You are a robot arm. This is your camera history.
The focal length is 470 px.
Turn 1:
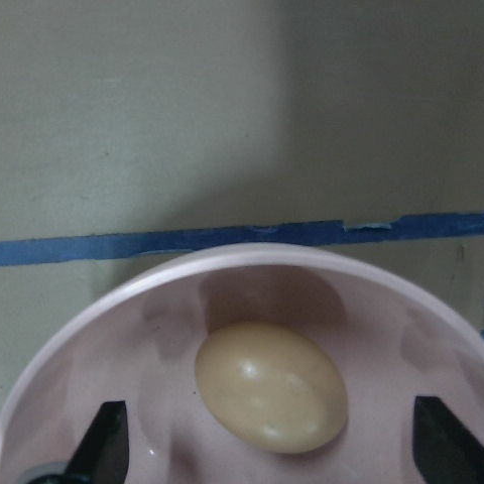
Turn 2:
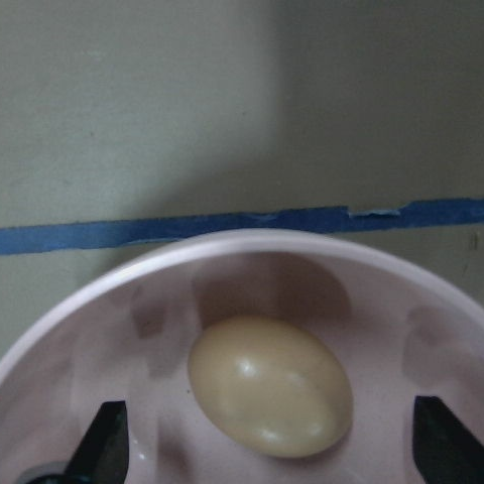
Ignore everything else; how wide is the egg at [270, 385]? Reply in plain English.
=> Measured across, the egg at [270, 385] comes to 0.057m.
